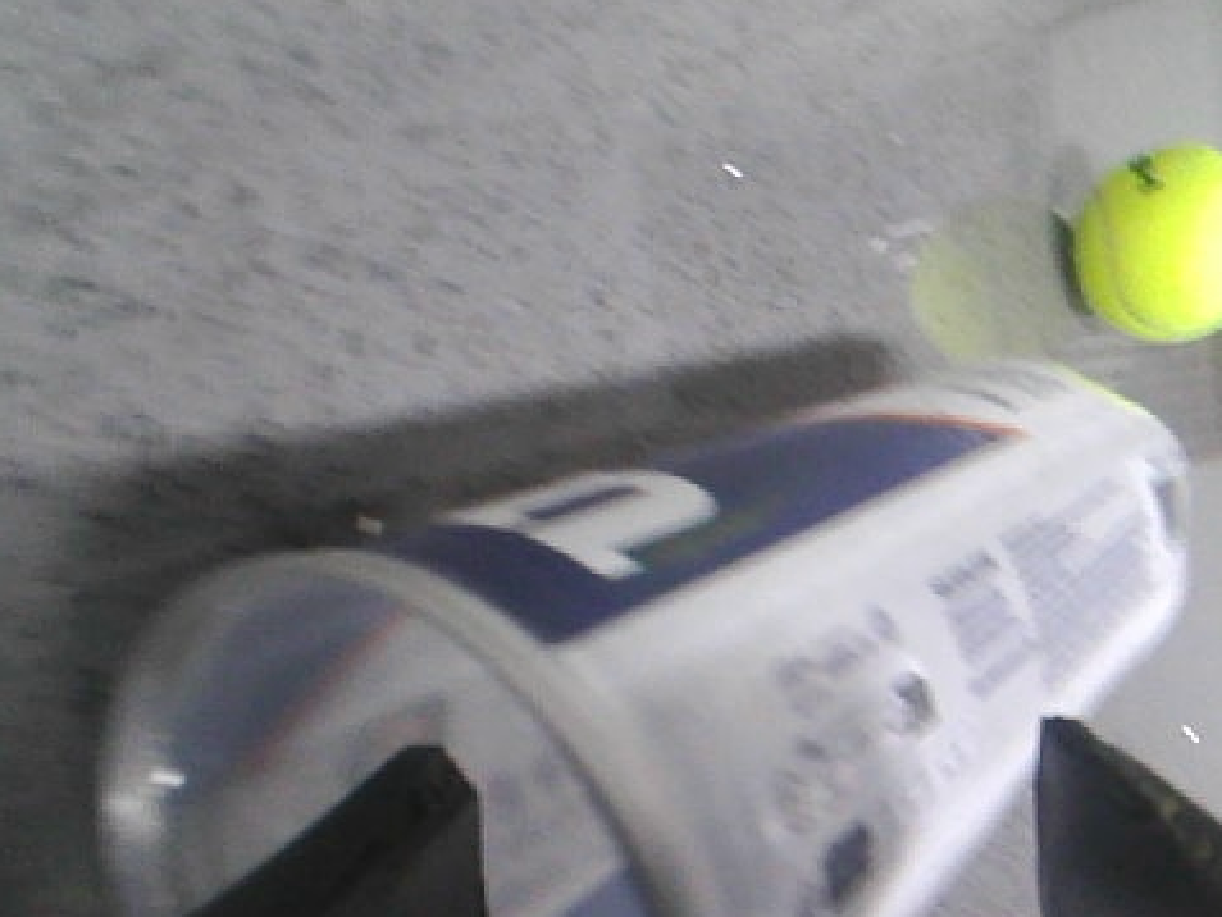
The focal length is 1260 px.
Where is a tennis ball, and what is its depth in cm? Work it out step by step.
Position in the image: (1179, 226)
Edge pixels: (1177, 147), (1177, 341)
Apparent size = 341 − 147 = 194 px
Real size ≈ 6.0 cm
Depth = focal length × real size ÷ apparent size = 1260 × 6.0 ÷ 194 = 39.0 cm
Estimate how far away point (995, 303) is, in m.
0.35
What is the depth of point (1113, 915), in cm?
9.8
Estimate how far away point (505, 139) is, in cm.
18.6
